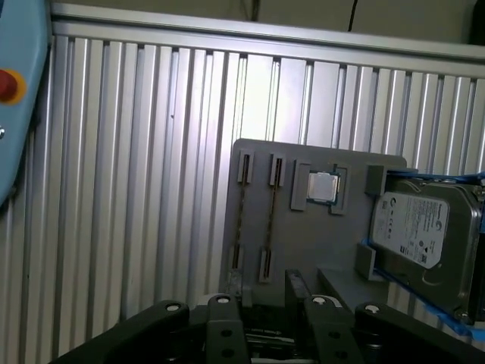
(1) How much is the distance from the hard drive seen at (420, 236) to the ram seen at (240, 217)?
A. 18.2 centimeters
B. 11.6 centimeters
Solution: A
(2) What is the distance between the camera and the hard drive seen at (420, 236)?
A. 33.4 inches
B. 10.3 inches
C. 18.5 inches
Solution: B
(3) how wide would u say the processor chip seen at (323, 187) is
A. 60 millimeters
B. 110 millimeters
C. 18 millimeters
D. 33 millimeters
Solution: D
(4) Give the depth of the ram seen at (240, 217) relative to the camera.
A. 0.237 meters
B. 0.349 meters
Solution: B
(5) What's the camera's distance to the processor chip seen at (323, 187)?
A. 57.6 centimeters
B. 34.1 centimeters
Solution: B
